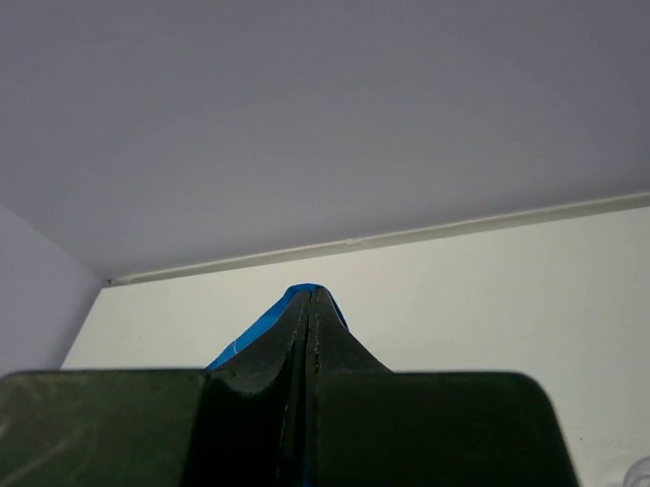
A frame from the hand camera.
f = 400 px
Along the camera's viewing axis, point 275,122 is 572 mm out.
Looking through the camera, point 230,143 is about 608 mm away.
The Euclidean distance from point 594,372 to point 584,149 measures 304 mm.
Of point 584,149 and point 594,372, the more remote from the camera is point 584,149.
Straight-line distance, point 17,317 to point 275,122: 647 mm.
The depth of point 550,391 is 482 mm.
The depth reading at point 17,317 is 772 mm.
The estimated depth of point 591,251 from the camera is 576 mm.
